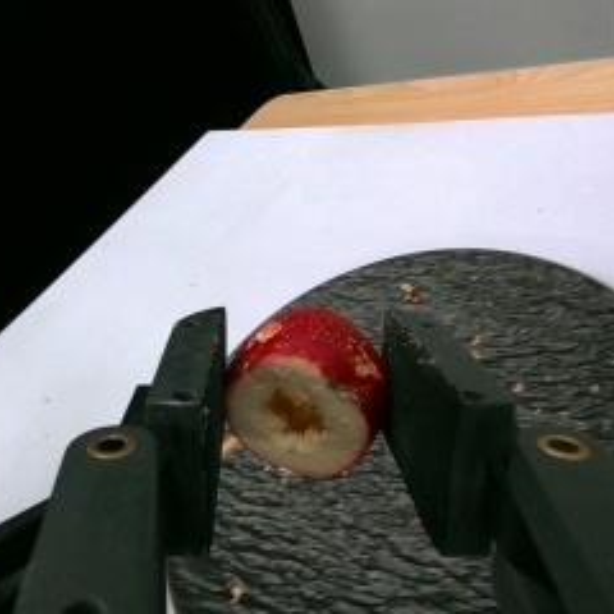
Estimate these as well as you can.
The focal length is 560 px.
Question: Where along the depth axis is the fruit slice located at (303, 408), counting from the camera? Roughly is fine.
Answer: 9 centimetres

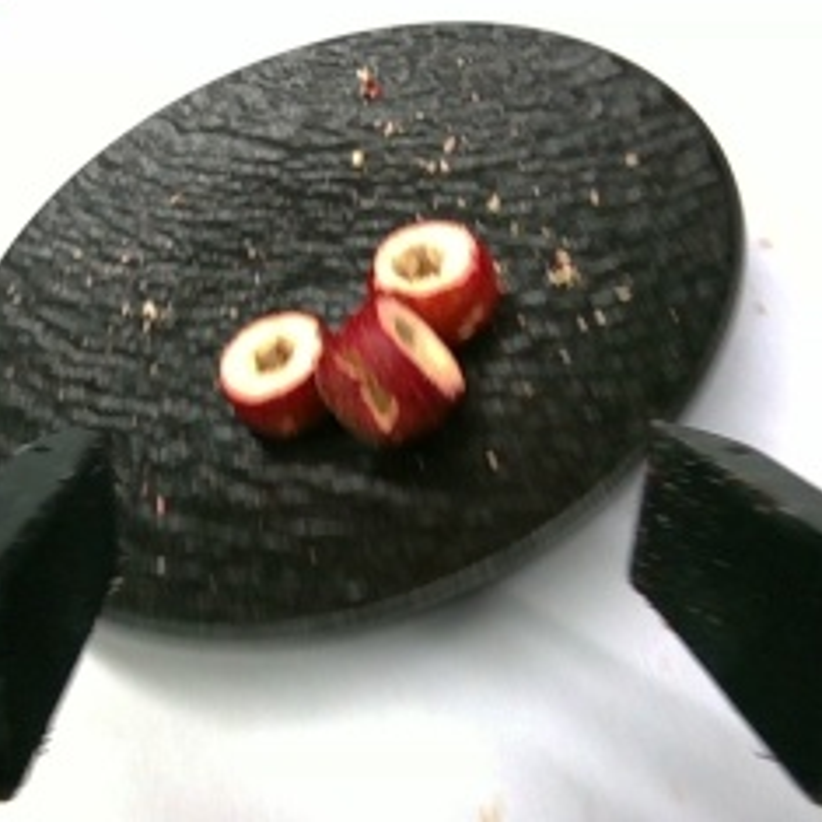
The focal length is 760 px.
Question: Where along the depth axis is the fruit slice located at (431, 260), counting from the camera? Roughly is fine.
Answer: 18 centimetres

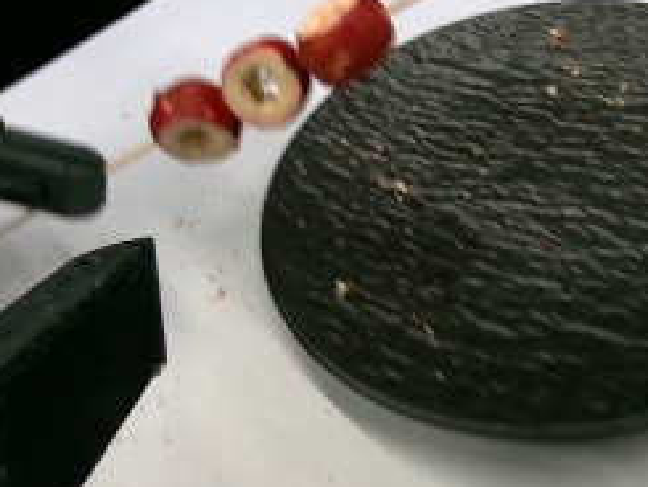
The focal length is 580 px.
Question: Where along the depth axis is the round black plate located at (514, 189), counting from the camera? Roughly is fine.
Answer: 22 centimetres

